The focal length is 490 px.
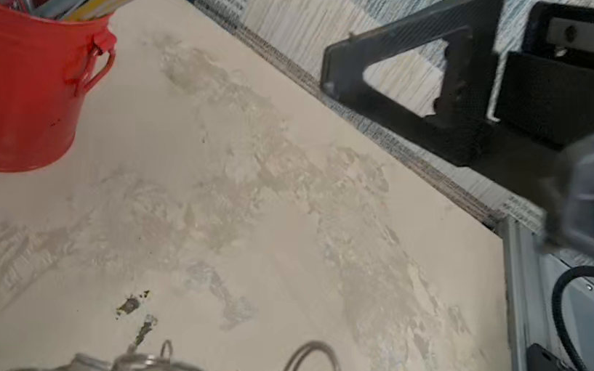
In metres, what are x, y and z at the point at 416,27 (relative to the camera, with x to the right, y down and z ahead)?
(0.042, -0.052, 0.166)

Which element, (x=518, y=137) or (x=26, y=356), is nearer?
(x=518, y=137)

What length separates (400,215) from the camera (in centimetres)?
53.2

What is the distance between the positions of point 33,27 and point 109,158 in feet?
0.425

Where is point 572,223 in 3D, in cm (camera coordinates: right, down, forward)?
(4.7, 0.6, 7.9)

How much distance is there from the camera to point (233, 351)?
33.3cm

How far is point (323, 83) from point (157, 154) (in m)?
0.278

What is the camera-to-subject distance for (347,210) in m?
0.490

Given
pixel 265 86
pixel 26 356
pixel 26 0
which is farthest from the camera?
pixel 265 86

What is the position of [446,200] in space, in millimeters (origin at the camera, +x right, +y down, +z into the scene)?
(188, 16, 600)

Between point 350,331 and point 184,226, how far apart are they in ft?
0.492

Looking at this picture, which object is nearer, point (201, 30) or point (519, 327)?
point (519, 327)

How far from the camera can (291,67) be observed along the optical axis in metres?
0.674

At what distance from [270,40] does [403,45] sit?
1.699 feet

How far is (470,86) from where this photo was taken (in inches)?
7.34

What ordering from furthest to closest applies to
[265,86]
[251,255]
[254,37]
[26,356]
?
[254,37]
[265,86]
[251,255]
[26,356]

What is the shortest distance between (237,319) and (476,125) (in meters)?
0.222

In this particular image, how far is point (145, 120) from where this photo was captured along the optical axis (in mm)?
434

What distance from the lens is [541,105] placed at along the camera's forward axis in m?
0.174

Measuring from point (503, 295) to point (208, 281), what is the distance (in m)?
0.341

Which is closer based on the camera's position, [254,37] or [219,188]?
[219,188]

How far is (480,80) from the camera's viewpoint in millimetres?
187

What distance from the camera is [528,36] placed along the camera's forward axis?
0.604ft
